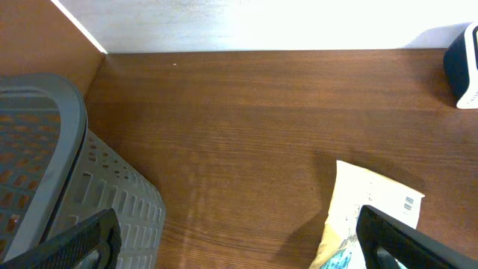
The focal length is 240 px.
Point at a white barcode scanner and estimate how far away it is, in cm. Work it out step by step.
Location: (460, 60)
Opposite edges: (460, 34), (460, 107)
Size in the image = 107 - 34 = 73 px
Real size ~ 12.9 cm
Distance from the camera = focal length * real size / size in the image = 240 * 12.9 / 73 = 42.4 cm
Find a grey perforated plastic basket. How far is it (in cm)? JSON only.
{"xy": [57, 190], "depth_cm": 16.7}
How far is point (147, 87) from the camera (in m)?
0.582
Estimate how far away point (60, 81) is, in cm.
21.8
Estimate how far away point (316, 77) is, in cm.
50.8
